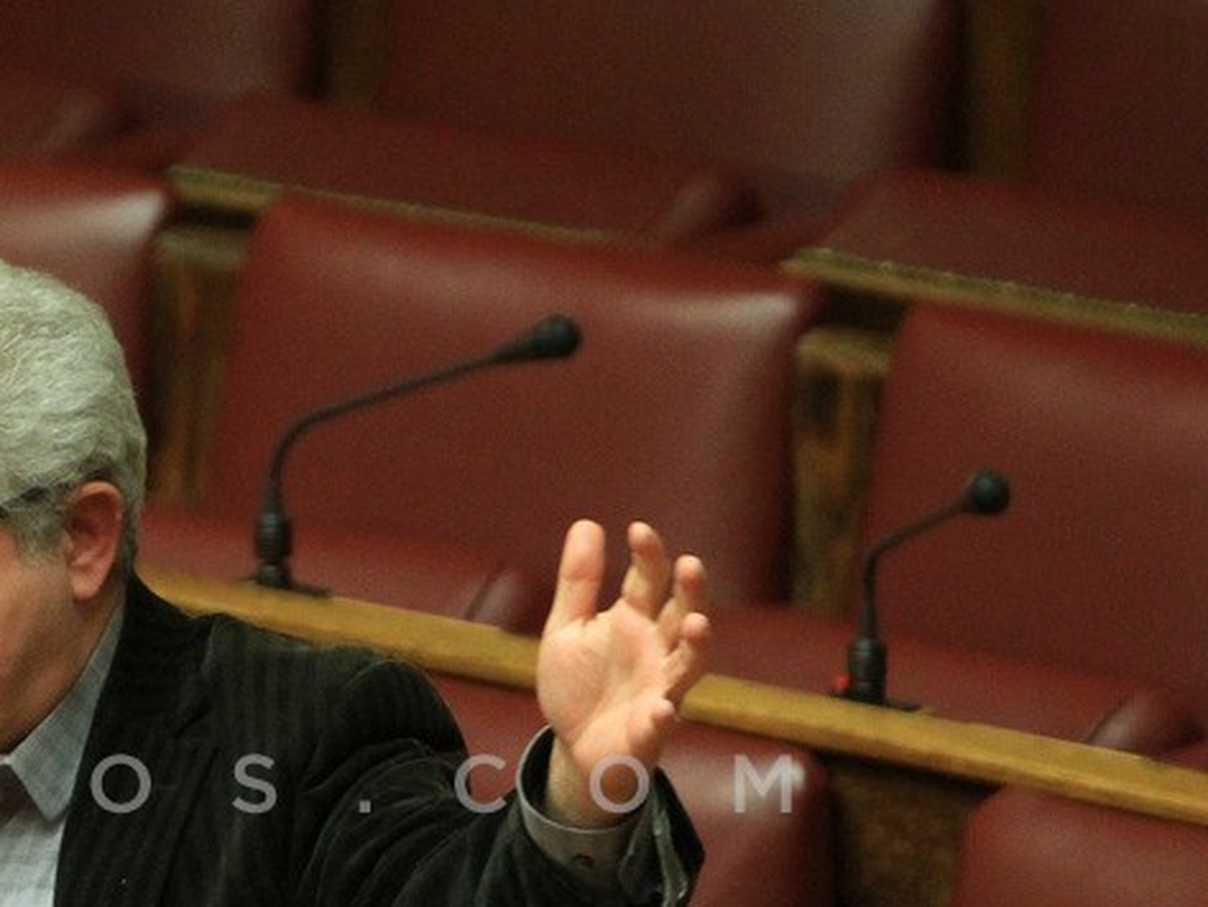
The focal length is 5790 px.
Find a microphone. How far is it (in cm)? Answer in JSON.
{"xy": [277, 514], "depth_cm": 479.1}
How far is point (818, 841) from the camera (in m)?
4.434
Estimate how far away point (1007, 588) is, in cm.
493.3
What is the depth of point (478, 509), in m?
5.136
